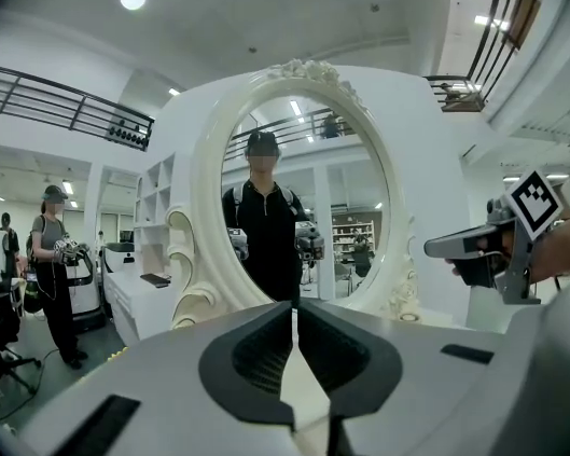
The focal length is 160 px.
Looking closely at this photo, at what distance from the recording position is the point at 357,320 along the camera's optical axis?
0.247ft

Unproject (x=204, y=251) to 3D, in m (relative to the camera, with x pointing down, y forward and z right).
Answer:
(0.036, 0.233, -0.122)

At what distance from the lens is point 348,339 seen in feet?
0.204

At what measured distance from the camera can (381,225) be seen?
444mm

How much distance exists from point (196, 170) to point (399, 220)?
1.656 feet

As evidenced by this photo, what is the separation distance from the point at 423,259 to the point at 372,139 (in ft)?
1.482

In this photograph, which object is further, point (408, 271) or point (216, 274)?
point (408, 271)

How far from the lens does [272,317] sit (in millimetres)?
86

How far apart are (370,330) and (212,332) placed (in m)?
0.076

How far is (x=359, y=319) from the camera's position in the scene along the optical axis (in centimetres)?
7.6

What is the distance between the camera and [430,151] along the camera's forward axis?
0.527m

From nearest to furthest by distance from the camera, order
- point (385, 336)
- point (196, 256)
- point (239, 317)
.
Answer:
1. point (385, 336)
2. point (239, 317)
3. point (196, 256)

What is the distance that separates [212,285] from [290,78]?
474 mm

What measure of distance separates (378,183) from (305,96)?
0.342 m

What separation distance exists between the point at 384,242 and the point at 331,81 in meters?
0.486

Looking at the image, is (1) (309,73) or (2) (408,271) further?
(2) (408,271)

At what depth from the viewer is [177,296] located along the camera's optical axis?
226 mm

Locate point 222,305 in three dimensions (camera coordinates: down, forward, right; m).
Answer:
(0.123, 0.238, -0.100)

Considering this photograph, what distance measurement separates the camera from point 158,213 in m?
1.319

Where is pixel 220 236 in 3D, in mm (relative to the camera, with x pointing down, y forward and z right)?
(14, 245, -100)

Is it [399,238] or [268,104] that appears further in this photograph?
[399,238]

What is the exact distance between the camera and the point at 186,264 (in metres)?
0.231

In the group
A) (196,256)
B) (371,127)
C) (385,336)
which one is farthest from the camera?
(371,127)
